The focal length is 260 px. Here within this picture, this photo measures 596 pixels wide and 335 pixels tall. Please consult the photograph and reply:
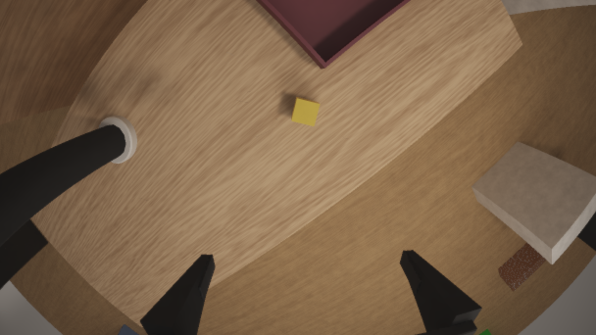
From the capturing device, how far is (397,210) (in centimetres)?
142.9

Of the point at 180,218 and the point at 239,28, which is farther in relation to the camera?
the point at 180,218

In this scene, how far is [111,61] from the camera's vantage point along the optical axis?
1.213 ft

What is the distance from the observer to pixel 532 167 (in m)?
1.085

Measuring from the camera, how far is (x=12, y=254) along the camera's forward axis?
1089 millimetres

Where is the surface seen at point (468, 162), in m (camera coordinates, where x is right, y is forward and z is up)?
(1.015, 1.345, 0.030)

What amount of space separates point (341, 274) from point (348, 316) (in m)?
0.473

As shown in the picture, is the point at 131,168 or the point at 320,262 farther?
the point at 320,262

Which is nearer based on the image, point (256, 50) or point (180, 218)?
point (256, 50)

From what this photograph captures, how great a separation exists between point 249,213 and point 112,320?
257.5 centimetres

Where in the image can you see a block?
(305, 111)

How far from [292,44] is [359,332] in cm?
216.8

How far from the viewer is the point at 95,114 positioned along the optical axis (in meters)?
0.400

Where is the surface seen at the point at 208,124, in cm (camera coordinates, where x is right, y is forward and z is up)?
(-15.0, 42.0, 7.1)

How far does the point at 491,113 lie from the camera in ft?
4.092

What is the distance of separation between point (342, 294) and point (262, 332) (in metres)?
0.737

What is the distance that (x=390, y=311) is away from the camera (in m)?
1.740

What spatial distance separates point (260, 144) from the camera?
1.425 feet
